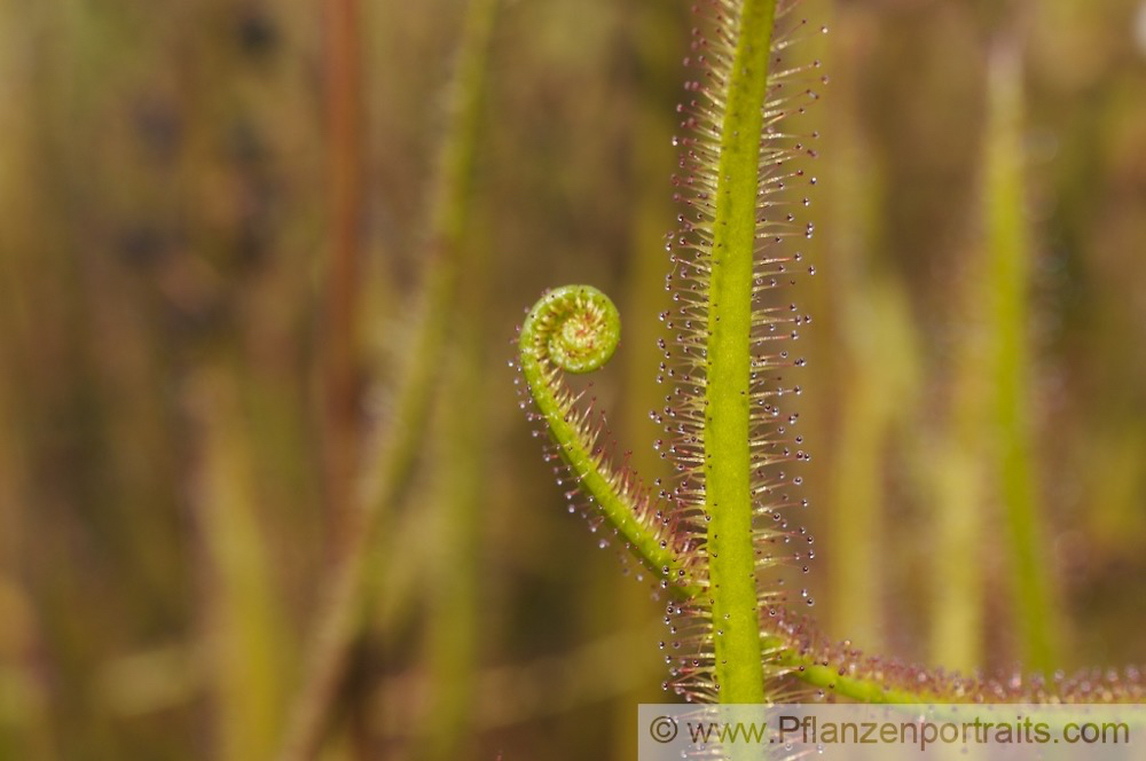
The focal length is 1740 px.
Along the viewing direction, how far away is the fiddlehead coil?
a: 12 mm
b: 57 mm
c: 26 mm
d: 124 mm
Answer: d
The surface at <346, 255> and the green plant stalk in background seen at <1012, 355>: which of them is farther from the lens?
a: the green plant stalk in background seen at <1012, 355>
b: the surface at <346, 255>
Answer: b
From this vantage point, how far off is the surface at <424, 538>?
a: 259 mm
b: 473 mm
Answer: a
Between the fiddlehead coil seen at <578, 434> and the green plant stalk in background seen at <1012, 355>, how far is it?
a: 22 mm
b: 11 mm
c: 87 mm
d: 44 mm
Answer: c
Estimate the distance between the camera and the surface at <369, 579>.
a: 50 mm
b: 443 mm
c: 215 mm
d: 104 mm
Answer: c
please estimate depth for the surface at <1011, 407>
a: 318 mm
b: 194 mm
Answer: b
